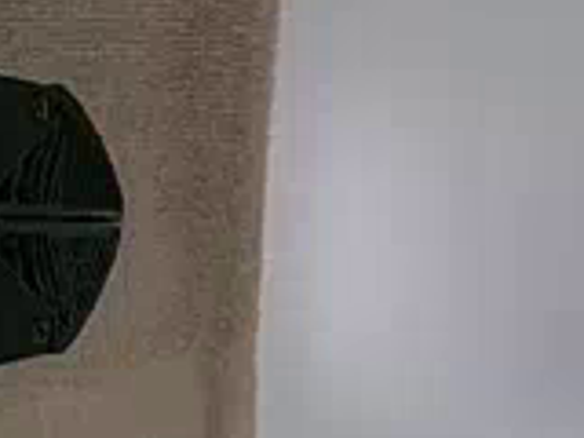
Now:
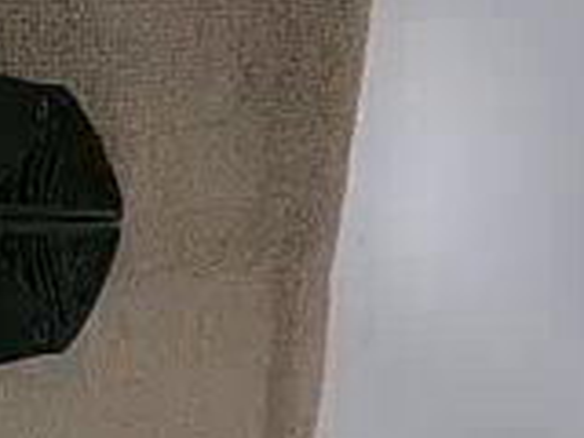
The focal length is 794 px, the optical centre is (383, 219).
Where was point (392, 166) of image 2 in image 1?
[320, 254]
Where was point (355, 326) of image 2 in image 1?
[294, 398]
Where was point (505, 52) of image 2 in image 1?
[413, 155]
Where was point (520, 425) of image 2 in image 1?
out of view
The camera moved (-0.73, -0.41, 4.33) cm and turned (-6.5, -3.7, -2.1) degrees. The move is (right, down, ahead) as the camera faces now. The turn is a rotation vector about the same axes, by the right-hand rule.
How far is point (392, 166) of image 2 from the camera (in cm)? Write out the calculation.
Match in image 1: (320, 254)
Lens distortion: small
Corrected for the turn = (320, 254) rotated by (6.5, 3.7, 2.1) degrees = (372, 162)
Shift in x = 372 - 392 = -20 px
Pixels from centre = 372 - 383 = -11 px
Depth = (focal length * move right - pixels from centre * move ahead) / shift = (794 * (-0.73) - (-11) * 4.33) / (-20) = (-579.62 - (-47.63)) / (-20) = -531.99 / (-20) = 26.6 cm
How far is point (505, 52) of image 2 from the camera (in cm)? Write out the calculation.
Match in image 1: (413, 155)
Lens distortion: small
Corrected for the turn = (413, 155) rotated by (6.5, 3.7, 2.1) degrees = (470, 65)
Shift in x = 470 - 505 = -35 px
Pixels from centre = 470 - 383 = 87 px
Depth = (focal length * move right - pixels from centre * move ahead) / shift = (794 * (-0.73) - 87 * 4.33) / (-35) = (-579.62 - 376.71) / (-35) = -956.33 / (-35) = 27.3 cm
